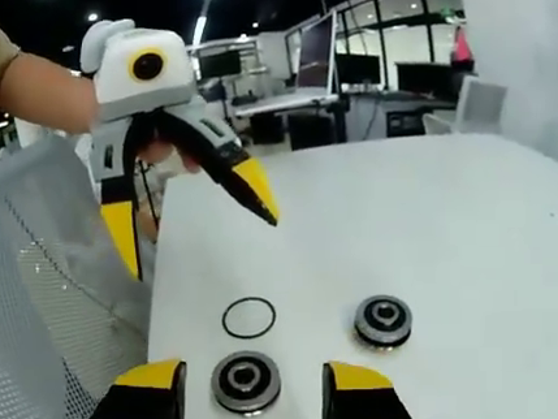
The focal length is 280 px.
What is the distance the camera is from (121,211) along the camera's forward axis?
143mm

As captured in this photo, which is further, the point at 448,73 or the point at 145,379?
the point at 448,73

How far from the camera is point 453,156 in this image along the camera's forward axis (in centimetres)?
55.2

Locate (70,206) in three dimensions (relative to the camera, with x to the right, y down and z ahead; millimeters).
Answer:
(-211, -7, 224)

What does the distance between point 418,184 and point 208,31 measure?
476.0 cm

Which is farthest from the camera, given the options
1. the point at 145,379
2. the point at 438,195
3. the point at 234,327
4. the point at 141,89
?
the point at 438,195

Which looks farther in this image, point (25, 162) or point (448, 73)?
point (448, 73)

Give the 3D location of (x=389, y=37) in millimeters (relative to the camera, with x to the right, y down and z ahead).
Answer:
(1521, -2301, 2954)

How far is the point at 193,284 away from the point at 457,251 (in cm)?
27.7

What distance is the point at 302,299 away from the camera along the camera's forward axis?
8.65 inches

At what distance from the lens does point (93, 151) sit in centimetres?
16.2

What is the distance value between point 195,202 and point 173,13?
13.153 ft

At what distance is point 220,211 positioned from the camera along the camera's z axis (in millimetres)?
380

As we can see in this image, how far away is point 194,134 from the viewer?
7.64 inches

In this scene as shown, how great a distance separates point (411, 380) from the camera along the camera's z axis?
0.140m

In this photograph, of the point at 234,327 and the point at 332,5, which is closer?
the point at 234,327

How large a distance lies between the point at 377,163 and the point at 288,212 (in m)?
0.260

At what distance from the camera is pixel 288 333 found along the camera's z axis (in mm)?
189

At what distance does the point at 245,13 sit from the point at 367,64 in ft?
8.202

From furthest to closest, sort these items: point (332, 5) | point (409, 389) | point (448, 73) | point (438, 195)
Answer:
point (332, 5) > point (448, 73) > point (438, 195) > point (409, 389)

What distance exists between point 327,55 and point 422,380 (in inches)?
28.13

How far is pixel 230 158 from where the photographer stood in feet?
0.611

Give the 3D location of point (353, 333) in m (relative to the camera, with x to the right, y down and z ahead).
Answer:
(0.056, 0.089, 0.183)
